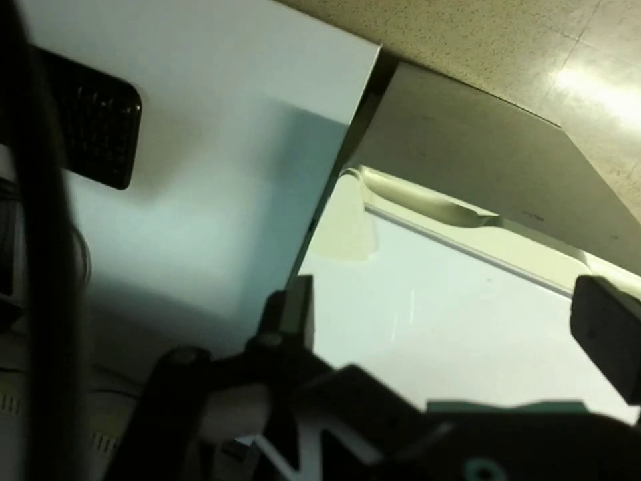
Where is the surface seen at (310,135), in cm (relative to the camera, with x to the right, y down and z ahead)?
(-1.3, -14.2, 66.5)

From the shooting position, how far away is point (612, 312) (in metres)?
0.135

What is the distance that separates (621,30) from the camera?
109.5cm

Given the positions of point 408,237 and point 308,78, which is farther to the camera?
point 308,78

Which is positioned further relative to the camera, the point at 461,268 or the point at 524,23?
the point at 524,23

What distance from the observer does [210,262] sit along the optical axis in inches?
31.58

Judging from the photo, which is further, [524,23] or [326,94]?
[524,23]

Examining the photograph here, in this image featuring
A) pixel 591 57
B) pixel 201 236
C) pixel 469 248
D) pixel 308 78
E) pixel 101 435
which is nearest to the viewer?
pixel 469 248

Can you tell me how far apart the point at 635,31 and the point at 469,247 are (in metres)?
0.920

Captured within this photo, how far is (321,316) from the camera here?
65.1cm

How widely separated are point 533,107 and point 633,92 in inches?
9.11

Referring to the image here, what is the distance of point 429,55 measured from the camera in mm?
1222

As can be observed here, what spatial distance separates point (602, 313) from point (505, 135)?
0.866m

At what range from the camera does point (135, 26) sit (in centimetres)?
65.1

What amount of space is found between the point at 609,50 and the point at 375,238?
0.941 m

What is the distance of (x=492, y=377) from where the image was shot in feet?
2.075

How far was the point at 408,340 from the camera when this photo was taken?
63.7 cm

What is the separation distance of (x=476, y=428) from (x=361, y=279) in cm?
52.1

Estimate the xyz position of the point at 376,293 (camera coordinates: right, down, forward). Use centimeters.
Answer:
(7.1, 6.7, 61.4)

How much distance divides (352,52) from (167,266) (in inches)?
18.11

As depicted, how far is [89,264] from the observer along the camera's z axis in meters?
0.863

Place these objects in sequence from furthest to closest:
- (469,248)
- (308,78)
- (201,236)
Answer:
(201,236), (308,78), (469,248)

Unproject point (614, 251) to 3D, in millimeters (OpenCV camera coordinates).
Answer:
(359, 13, 575)
